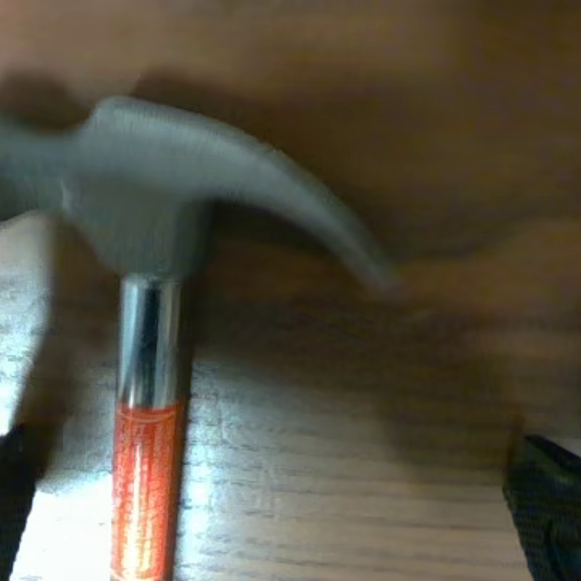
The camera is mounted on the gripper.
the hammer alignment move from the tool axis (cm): 1.9 to the left and 5.5 up
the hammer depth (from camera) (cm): 7.5
